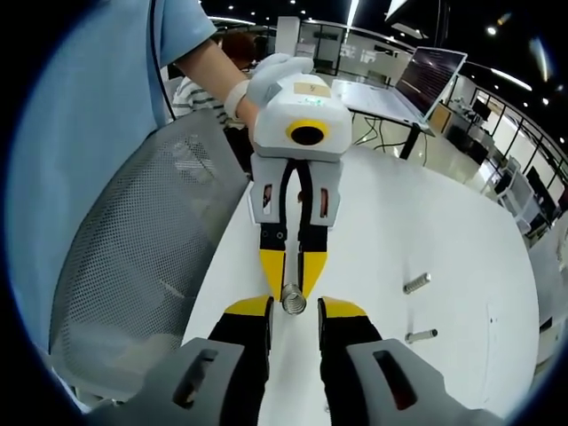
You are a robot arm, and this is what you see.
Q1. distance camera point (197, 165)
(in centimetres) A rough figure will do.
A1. 26 centimeters

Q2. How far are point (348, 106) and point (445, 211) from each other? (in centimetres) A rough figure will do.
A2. 36 centimeters

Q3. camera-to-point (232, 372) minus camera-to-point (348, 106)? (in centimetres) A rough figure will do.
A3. -33 centimeters

